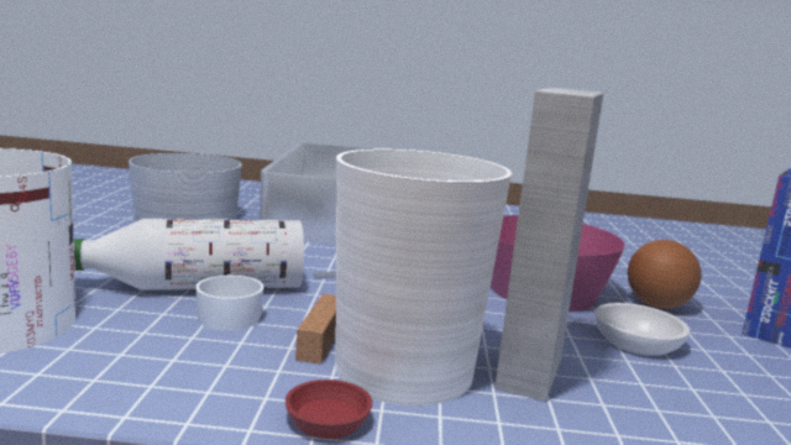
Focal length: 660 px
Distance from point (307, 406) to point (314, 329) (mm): 75
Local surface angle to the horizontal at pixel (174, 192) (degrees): 86
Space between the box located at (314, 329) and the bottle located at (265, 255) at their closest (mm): 59
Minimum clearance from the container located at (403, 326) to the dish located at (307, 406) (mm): 12
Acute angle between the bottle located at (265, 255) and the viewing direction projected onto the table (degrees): 73
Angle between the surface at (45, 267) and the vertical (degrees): 1
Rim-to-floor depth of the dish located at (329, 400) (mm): 11
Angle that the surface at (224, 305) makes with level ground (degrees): 88
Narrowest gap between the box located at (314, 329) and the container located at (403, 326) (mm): 9
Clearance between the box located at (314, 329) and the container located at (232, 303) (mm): 48
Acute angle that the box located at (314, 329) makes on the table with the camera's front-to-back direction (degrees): 7
